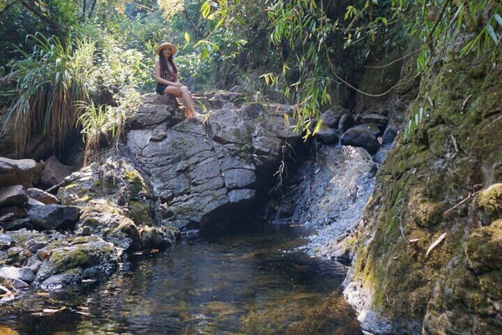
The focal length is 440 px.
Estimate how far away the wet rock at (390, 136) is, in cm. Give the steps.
Edge pixels: (393, 127), (383, 146)
Actual span ≈ 42.1 cm
Span in pixels = √((393 - 383)² + (146 - 127)²) = 21 px
Depth = focal length · actual span / span in pixels = 440 · 42.1 / 21 = 882.1 cm
